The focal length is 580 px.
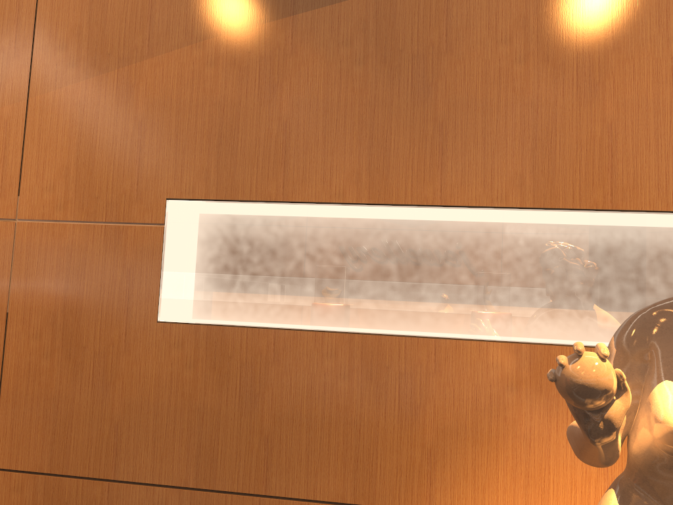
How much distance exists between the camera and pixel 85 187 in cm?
197

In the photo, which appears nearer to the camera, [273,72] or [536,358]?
[536,358]

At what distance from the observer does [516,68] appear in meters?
1.81

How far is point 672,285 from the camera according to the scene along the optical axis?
1691mm

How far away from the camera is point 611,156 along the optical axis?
5.71 ft

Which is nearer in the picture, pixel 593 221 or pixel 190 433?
pixel 593 221

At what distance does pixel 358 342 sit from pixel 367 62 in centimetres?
89

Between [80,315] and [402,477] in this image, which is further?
[80,315]

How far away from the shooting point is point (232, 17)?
1.95 metres

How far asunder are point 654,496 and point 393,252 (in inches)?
37.2

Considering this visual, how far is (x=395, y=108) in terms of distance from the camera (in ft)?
6.06

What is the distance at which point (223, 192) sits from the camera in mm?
1903

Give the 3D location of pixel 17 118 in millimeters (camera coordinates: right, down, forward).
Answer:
(-1114, -469, 2035)

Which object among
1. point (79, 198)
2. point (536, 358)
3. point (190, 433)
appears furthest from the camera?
point (79, 198)

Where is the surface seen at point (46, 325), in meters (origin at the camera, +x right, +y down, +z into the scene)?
(-0.97, 0.24, 1.95)

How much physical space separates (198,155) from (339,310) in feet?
2.27

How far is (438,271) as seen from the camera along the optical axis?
1.79 m

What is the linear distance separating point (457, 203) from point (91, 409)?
4.43 feet

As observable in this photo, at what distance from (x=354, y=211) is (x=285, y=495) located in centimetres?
90

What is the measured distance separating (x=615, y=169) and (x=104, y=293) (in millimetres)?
1658

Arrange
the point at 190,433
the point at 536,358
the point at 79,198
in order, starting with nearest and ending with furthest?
the point at 536,358 → the point at 190,433 → the point at 79,198

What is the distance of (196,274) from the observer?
74.7 inches

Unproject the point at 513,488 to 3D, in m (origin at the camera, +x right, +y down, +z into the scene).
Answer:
(0.52, 0.69, 1.70)
